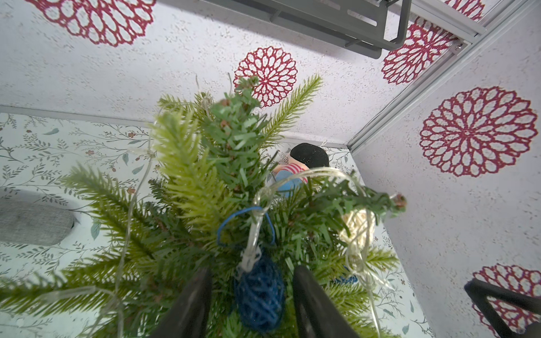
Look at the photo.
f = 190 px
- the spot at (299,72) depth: 0.484 m
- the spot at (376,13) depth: 0.356 m
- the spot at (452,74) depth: 0.553 m
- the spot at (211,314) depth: 0.069 m
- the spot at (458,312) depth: 0.529 m
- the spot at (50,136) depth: 0.386 m
